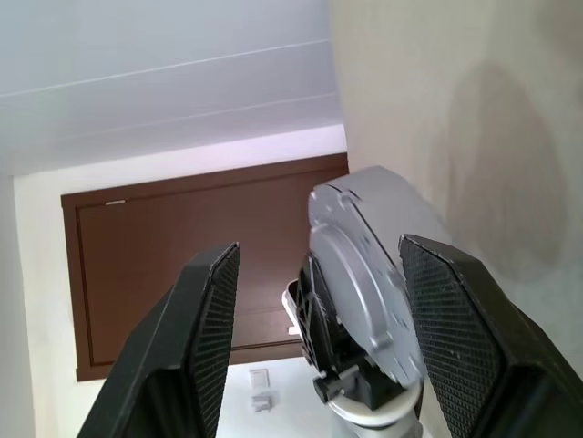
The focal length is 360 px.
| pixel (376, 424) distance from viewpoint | 21.5 centimetres |
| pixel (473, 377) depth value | 6.7 centimetres |
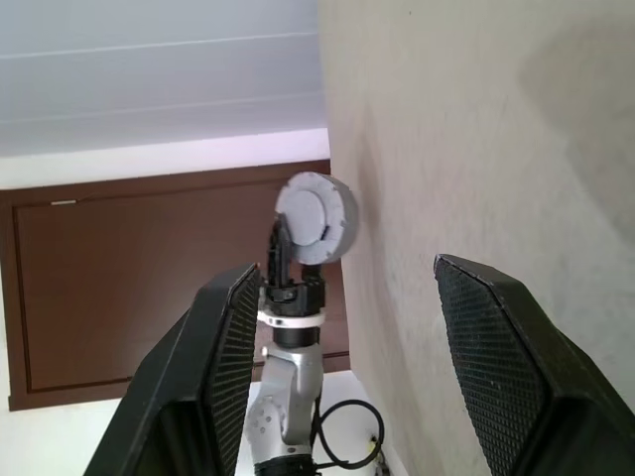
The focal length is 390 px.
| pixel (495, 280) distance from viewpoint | 7.9 centimetres |
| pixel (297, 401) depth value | 36.8 centimetres |
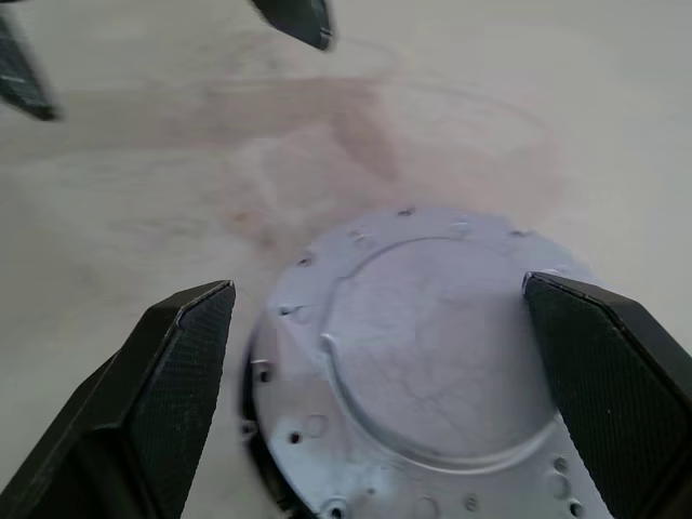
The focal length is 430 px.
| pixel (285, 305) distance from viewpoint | 9.4 centimetres |
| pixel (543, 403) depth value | 8.7 centimetres |
